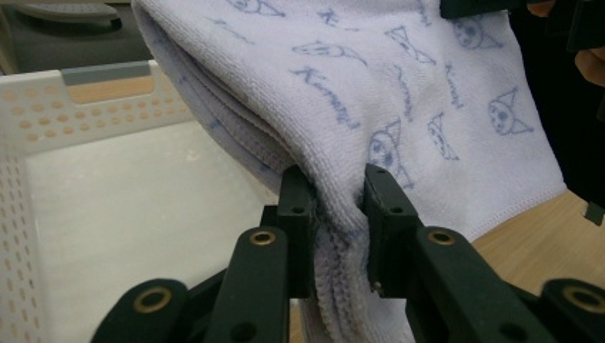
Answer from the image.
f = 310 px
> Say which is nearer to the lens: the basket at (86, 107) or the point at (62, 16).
the basket at (86, 107)
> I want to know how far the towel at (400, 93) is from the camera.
0.127 m
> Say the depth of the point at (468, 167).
0.158 m
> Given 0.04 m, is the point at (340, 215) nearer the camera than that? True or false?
false
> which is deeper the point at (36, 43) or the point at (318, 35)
the point at (36, 43)
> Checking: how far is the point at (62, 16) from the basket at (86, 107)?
1.559 m
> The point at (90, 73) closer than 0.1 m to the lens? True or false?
false
